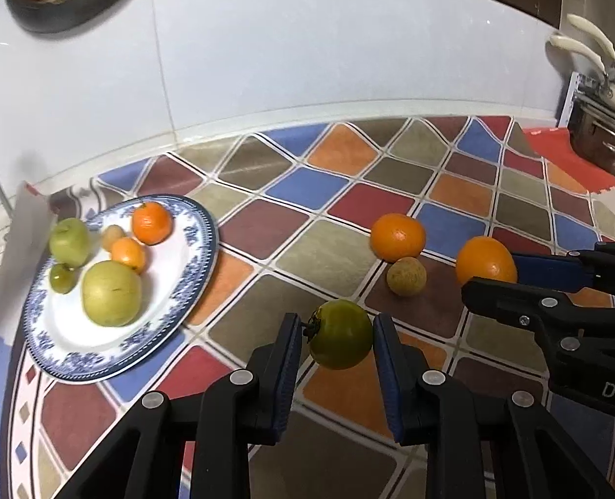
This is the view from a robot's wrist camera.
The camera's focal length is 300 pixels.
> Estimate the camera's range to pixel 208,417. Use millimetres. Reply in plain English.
It's roughly 61 mm from the lens.
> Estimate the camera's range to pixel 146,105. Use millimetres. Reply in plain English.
It's about 291 mm away.
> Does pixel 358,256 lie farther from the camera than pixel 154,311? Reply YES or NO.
YES
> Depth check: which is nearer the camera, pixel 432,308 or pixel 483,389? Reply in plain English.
Pixel 483,389, it seems.
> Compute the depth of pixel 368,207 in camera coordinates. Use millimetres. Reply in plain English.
It's about 284 mm away.
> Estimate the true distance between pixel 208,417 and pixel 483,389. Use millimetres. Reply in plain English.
Estimated: 161 mm.
